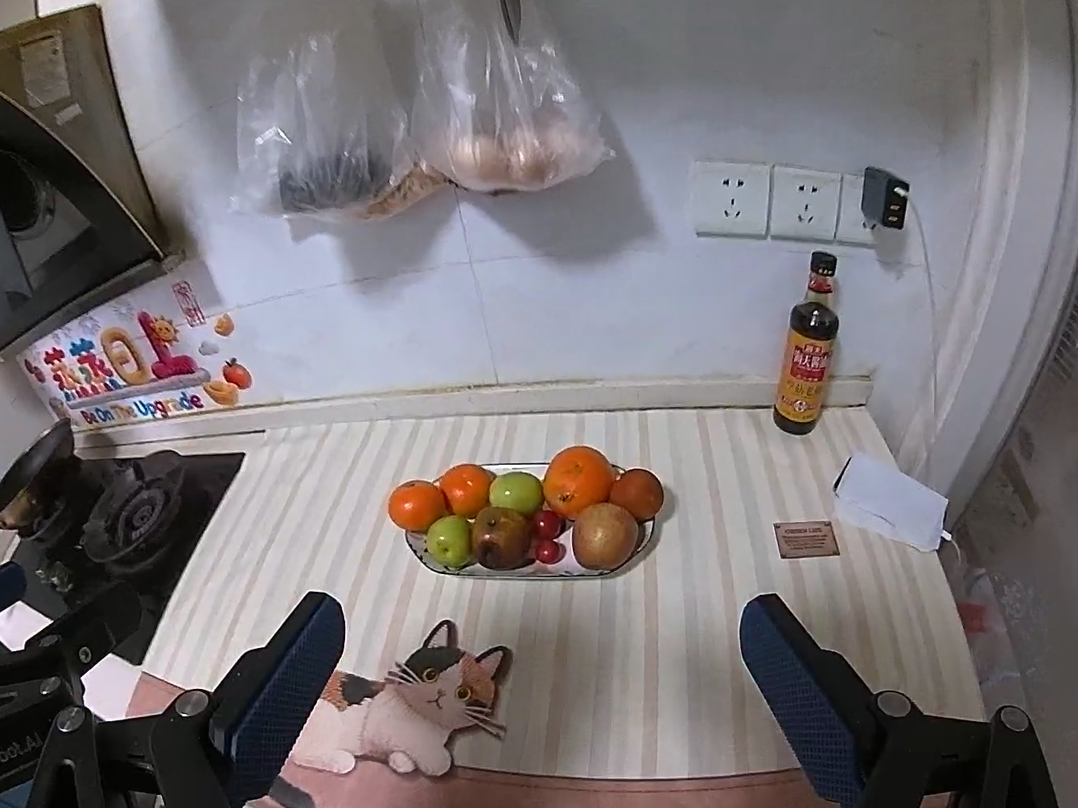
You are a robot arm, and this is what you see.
Prompt: Which way should the sauce bottle at <808, 350> slide to reach the farther side edge of the photo, left or right?
Response: left

Prompt: If you scanned the image starting at its left edge, which would you reach last, the sauce bottle at <808, 350> or the brown pear?
Response: the sauce bottle

Prompt: Which side edge, left or right, could the small card at <808, 539> reach only after the longer sideways trip?
Response: left

